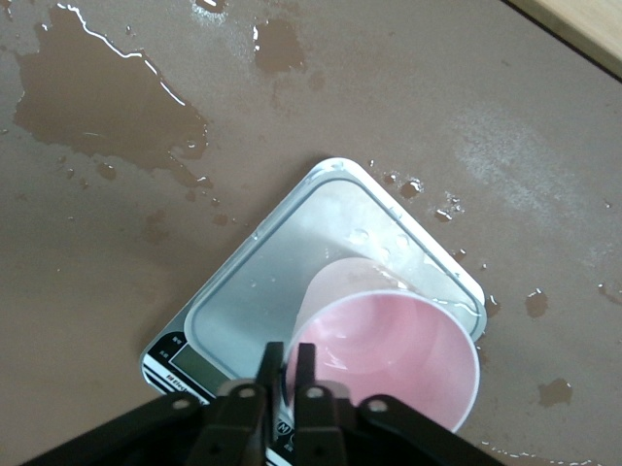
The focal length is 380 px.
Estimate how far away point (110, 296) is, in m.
0.263
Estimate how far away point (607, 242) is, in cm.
25.7
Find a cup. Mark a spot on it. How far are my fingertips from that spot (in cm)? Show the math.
Where the fingertips would meet: pixel (290, 379), depth ~ 16.4 cm
Cup: pixel (385, 340), depth ~ 22.0 cm
Ahead = object depth - fingertip depth = 22.0 - 16.4 = 5.6 cm
Right of the fingertips ~ 5.2 cm
Down from the fingertips ~ -0.2 cm
Total distance = sqrt(ahead**2 + right**2 + down**2) = sqrt(5.6**2 + 5.2**2 + (-0.2)**2) = 7.6 cm
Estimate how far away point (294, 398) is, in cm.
11.7
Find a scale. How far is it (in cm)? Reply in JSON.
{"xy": [337, 216], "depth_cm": 21.5}
